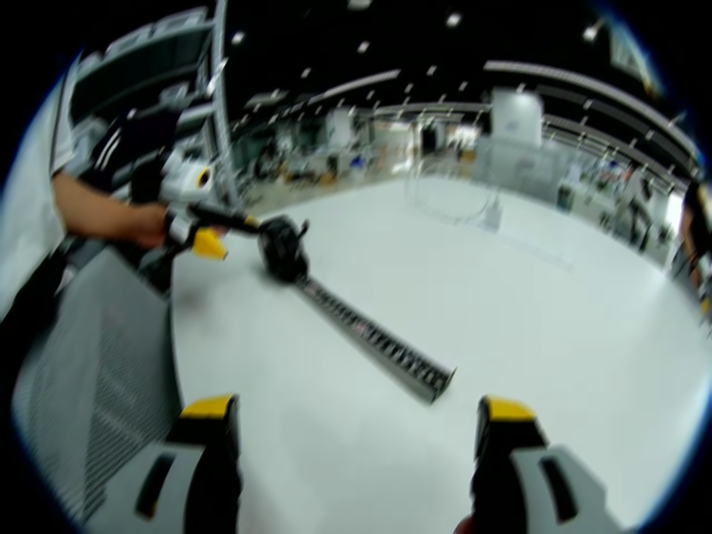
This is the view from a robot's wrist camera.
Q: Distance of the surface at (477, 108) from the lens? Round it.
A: 14ft
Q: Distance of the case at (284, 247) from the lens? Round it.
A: 1ft
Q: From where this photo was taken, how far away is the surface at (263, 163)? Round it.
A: 16ft
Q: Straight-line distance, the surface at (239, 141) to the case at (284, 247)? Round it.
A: 20ft
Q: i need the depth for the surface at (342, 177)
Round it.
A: 15ft
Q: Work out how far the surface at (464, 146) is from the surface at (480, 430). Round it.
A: 21ft
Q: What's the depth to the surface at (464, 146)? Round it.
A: 16ft
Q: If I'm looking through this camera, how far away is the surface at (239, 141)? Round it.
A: 15ft
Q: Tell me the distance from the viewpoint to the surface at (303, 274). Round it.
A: 1ft
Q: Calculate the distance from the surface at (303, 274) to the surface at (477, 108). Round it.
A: 22ft
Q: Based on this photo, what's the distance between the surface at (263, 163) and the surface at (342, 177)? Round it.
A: 7ft
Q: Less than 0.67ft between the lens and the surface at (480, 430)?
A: Yes
